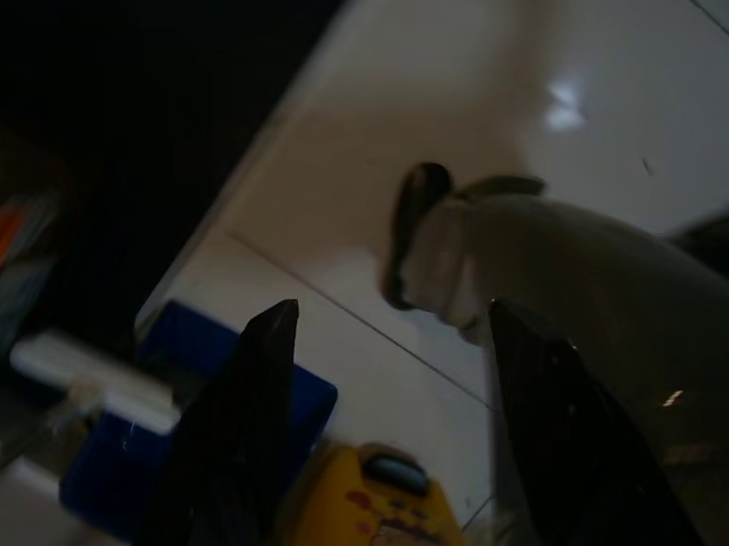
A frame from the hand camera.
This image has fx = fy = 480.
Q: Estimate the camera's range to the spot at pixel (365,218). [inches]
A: The depth is 24.3 in.
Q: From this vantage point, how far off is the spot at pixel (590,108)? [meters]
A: About 0.609 m from the camera.
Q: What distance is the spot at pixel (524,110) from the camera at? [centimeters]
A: Estimated at 60.1 cm.
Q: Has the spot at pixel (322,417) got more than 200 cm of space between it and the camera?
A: no
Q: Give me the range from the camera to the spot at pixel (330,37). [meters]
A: Roughly 0.565 m.
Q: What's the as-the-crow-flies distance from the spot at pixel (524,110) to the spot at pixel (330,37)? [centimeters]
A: Looks like 25.6 cm.
